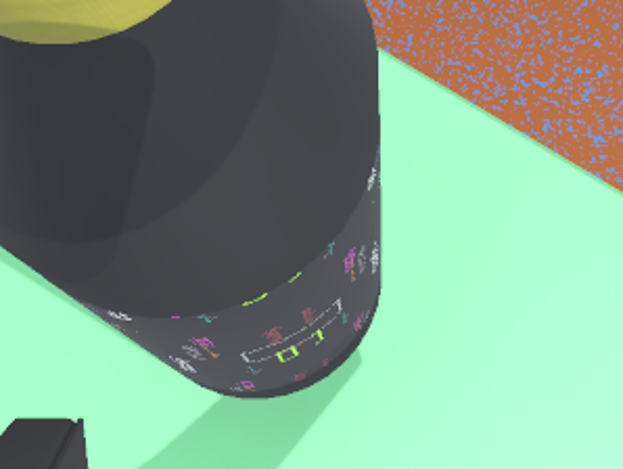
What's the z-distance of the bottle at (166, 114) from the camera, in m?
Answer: about 0.101 m
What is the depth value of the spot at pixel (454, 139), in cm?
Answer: about 24.2 cm
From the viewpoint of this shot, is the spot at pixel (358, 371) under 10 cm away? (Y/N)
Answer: N
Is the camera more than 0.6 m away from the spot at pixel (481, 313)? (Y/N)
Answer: N
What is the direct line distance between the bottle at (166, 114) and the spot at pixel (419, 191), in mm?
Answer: about 144 mm
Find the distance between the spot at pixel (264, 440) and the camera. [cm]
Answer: about 22.4 cm
